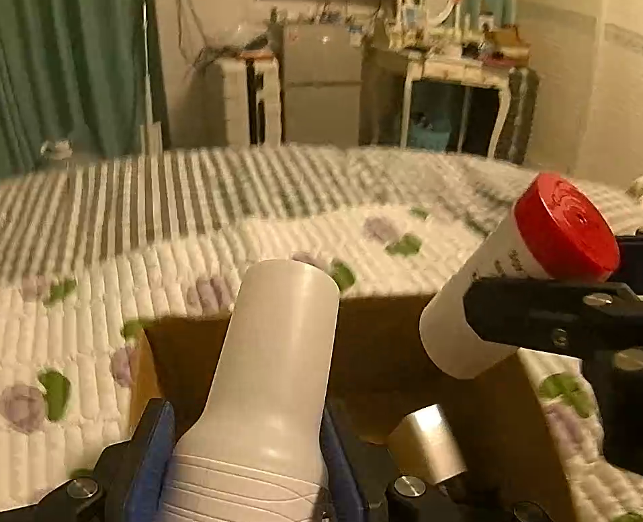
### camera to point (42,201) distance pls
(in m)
0.447 m

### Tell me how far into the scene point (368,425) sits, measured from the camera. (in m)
0.286 m

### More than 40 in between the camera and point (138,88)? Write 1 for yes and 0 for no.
1

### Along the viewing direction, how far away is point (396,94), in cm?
207.8 cm

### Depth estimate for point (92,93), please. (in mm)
1795 mm

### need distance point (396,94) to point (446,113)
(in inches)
22.0 in

